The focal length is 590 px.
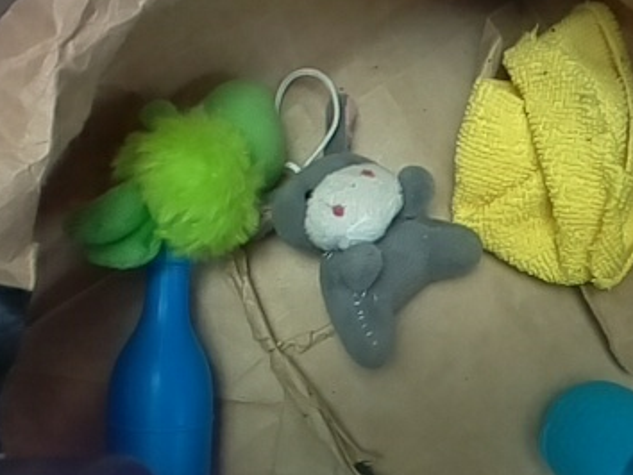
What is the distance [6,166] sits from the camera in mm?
119

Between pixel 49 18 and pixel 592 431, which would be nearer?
pixel 49 18

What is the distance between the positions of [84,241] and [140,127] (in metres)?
0.035

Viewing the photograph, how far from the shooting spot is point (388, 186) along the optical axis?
0.180 m

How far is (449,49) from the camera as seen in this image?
222 mm

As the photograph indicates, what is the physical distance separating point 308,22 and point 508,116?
0.253ft

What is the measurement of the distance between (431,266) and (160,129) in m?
0.093

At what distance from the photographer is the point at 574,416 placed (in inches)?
7.26

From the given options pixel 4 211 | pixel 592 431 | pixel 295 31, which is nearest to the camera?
pixel 4 211

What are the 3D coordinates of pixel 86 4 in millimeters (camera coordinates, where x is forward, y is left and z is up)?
(129, 48, 49)

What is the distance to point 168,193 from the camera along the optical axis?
0.540 ft

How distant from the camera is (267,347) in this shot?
0.675 feet

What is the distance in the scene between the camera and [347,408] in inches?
8.19

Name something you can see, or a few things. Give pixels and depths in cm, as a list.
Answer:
- brown paper bag (47, 66): 12.5 cm
- glossy blue bottle-shaped pin (163, 395): 18.0 cm
- green fuzzy toy (192, 183): 16.5 cm
- yellow cloth (565, 165): 17.9 cm
- teal ball (598, 433): 17.9 cm
- grey stuffed mouse (358, 236): 17.5 cm

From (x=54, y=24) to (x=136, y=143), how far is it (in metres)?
0.044

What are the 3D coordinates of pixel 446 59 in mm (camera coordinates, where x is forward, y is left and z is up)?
(222, -48, 67)

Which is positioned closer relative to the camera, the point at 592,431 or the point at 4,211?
the point at 4,211

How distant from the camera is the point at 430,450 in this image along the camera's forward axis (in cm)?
20.8
